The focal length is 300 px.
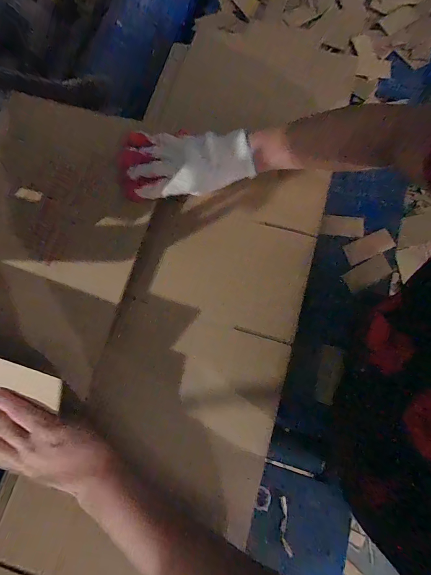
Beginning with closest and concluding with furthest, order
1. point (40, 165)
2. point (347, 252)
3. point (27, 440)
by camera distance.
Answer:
point (27, 440), point (40, 165), point (347, 252)

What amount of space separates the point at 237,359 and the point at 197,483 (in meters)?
0.15

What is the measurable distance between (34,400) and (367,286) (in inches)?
18.20

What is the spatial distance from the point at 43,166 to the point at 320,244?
42.7 cm

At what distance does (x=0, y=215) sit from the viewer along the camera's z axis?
1.380ft

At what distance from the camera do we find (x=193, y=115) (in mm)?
707

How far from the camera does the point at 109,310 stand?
0.39 m

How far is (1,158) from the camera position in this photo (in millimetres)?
434

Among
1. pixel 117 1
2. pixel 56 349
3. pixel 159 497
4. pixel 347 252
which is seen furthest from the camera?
pixel 117 1

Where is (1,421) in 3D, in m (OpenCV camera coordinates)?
(-0.211, 0.132, 0.298)

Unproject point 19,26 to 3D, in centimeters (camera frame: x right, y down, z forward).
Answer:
(-37.8, -50.3, 58.4)

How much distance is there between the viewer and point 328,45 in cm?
55.4

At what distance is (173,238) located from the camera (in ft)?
1.36

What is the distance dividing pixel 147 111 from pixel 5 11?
0.29m

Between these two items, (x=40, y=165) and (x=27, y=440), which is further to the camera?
(x=40, y=165)

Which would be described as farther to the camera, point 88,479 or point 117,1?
point 117,1

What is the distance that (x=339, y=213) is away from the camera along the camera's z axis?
0.49 metres

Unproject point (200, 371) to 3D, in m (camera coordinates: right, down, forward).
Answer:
(-0.020, 0.108, 0.389)

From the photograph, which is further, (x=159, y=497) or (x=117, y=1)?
(x=117, y=1)

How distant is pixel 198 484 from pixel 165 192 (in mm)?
355

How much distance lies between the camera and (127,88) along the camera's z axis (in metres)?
0.69

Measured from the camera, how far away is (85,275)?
39.3 cm

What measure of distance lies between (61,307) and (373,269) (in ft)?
1.49
